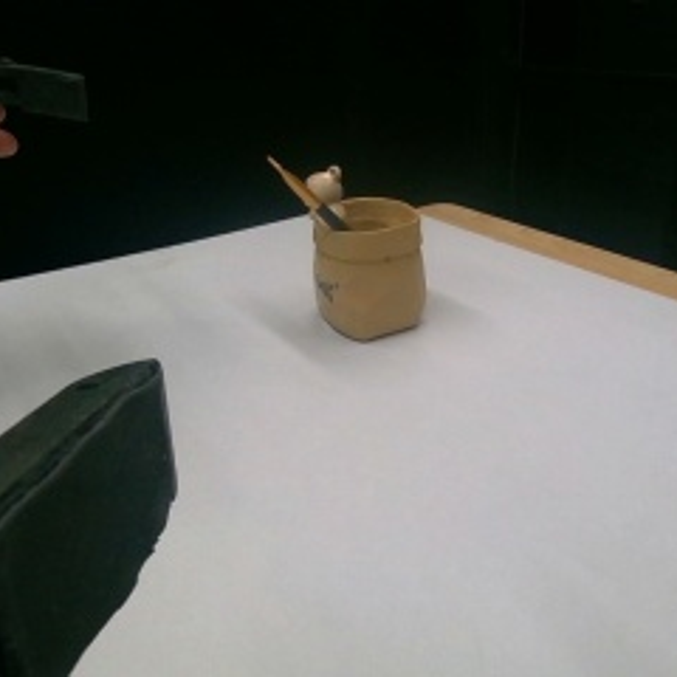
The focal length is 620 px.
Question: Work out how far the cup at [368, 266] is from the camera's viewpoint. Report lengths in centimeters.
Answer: I'd say 38.7 cm.

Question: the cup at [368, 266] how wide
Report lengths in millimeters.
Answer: The cup at [368, 266]: about 72 mm.

